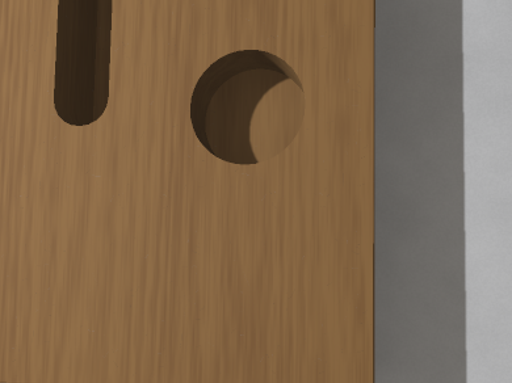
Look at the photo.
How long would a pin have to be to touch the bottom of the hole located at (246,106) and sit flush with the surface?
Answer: About 0.017 m.
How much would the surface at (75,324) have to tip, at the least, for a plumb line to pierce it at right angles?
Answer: About 0 deg.
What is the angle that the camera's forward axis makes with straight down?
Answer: About 14 deg.
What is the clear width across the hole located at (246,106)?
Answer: About 0.038 m.
